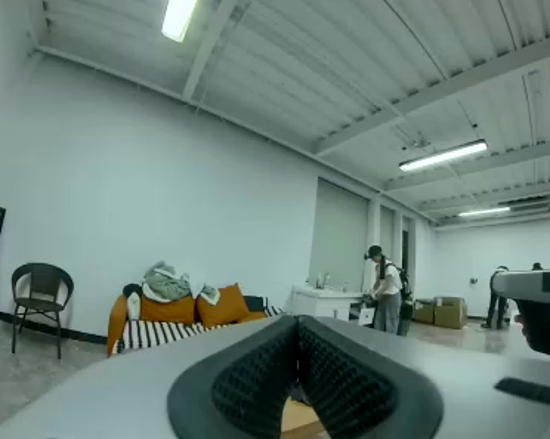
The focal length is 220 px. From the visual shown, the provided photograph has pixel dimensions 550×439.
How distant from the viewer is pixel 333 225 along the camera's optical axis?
3.92 m

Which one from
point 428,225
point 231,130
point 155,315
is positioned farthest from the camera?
point 428,225

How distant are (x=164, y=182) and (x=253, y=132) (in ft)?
4.62

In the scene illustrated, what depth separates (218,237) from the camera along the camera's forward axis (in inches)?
103.64

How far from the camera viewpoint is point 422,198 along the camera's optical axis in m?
4.84

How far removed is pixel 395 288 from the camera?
2829 mm

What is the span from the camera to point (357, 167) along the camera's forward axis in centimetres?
390.9

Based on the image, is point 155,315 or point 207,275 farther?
point 207,275

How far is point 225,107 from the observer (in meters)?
2.60

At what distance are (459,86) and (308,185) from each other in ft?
7.92

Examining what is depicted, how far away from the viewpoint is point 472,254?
4613 mm

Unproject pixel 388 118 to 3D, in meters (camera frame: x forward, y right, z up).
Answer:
(2.248, 1.298, 1.161)

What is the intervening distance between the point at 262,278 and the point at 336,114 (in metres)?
2.33

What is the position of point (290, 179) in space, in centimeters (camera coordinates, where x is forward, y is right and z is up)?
(329.6, 22.7, 59.7)

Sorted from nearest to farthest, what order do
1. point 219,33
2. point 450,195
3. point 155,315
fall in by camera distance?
point 219,33 → point 155,315 → point 450,195

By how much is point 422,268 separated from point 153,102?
21.714 ft

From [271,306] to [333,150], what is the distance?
2.31 meters

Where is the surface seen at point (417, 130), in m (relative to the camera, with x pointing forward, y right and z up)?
(2.425, 1.830, 1.137)

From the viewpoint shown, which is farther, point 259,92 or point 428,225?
point 428,225

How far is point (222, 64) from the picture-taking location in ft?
6.77

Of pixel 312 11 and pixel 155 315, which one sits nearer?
pixel 312 11

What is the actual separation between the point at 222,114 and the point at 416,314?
5978 millimetres

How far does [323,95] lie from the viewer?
2.33 meters
